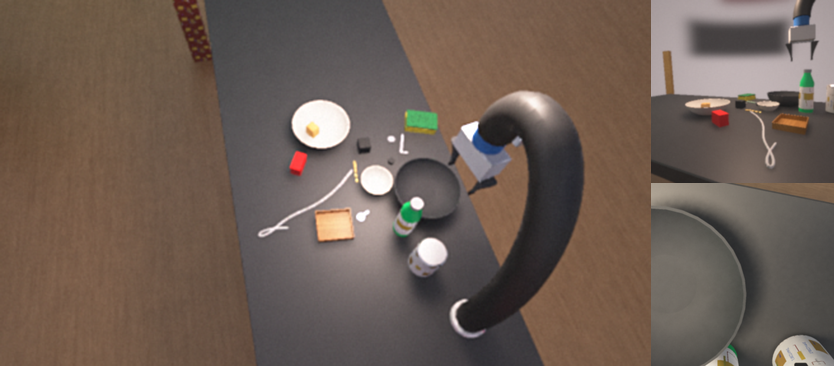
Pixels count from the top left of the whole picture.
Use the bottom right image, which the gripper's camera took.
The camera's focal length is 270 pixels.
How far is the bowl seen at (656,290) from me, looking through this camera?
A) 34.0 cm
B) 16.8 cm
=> A
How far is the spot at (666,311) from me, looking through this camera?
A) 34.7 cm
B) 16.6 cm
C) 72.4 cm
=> A
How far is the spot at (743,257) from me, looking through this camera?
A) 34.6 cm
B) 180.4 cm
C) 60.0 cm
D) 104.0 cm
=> A
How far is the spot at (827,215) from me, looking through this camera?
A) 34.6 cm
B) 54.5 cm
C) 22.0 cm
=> A
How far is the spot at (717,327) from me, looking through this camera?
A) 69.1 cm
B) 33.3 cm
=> B
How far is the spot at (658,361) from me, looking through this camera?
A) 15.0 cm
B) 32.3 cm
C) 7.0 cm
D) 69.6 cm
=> B
